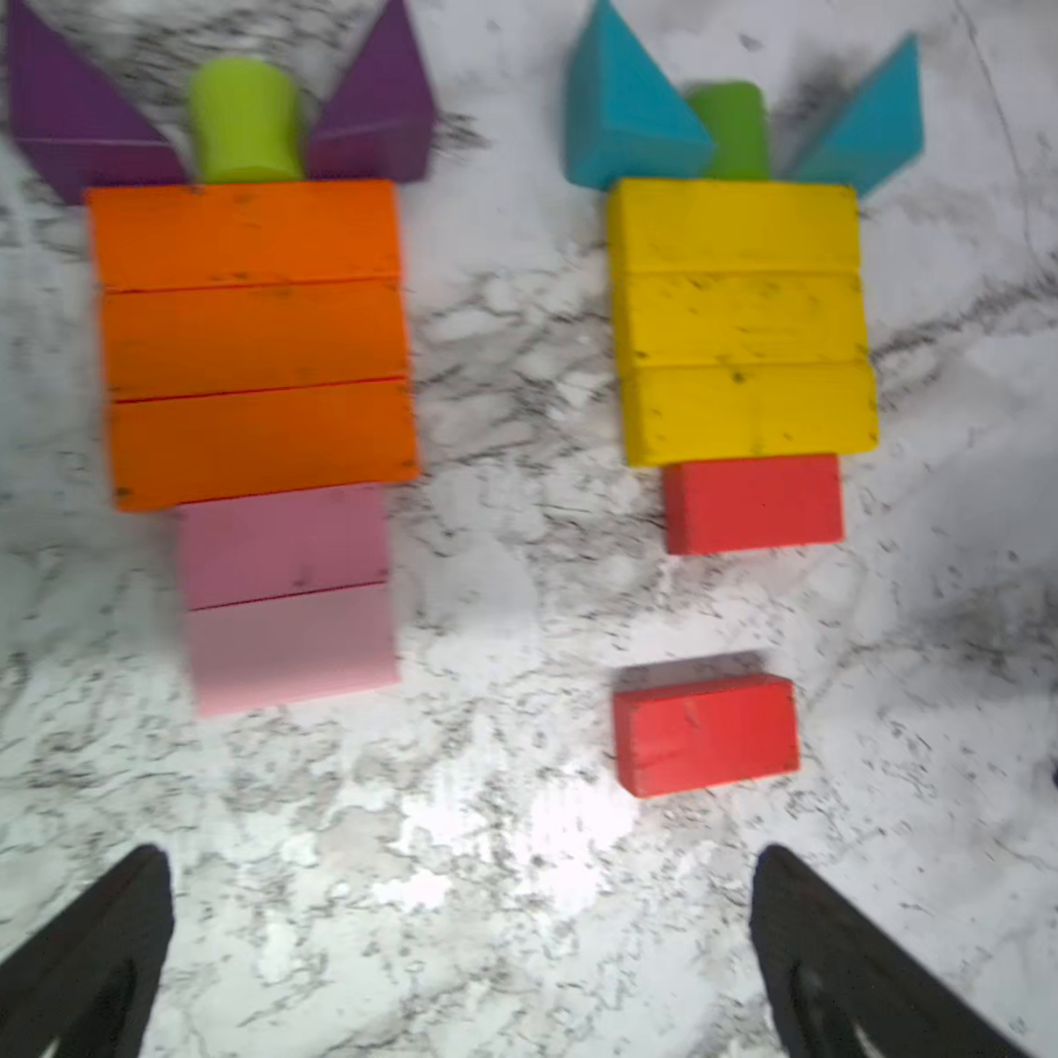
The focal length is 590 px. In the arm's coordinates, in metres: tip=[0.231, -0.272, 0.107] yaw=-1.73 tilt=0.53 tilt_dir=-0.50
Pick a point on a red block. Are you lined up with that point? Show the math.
Red block: at (697, 736)
Spot straight below the gripper: (388, 716)
Gap right in the image ≈ 0.099 m
Gap up in the image ≈ -0.007 m
Image right, in the arm's axes = (cos(yaw), sin(yaw)) = (cos(-1.73), sin(-1.73)) = (-0.159, -0.987)
Image up, in the arm's axes = (-sin(yaw), cos(yaw)) = (0.987, -0.159)
Move = gap right · image right + gap up · image up = 0.099 · (-0.159, -0.987) + (-0.007) · (0.987, -0.159) = (-0.023, -0.097) m
Goal = tip + move = (0.231, -0.272) + (-0.023, -0.097) = (0.208, -0.369) m
Length of the move = √((-0.023)² + (-0.097)²) = 0.100 m
Lined up (within 0.02 m)? 0.100 ≥ 0.02, so no
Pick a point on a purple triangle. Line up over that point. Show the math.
Purple triangle: at (368, 141)
Spot straight below the gripper: (388, 716)
Gap right in the image ≈ -0.008 m
Gap up in the image ≈ 0.160 m
Image right, in the arm's axes = (cos(yaw), sin(yaw)) = (cos(-1.73), sin(-1.73)) = (-0.159, -0.987)
Image up, in the arm's axes = (-sin(yaw), cos(yaw)) = (0.987, -0.159)
Move = gap right · image right + gap up · image up = -0.008 · (-0.159, -0.987) + 0.160 · (0.987, -0.159) = (0.159, -0.018) m
Goal = tip + move = (0.231, -0.272) + (0.159, -0.018) = (0.390, -0.290) m
Length of the move = √(0.159² + (-0.018)²) = 0.160 m
Already lined up (within 0.02 m)? 0.160 ≥ 0.02, so no
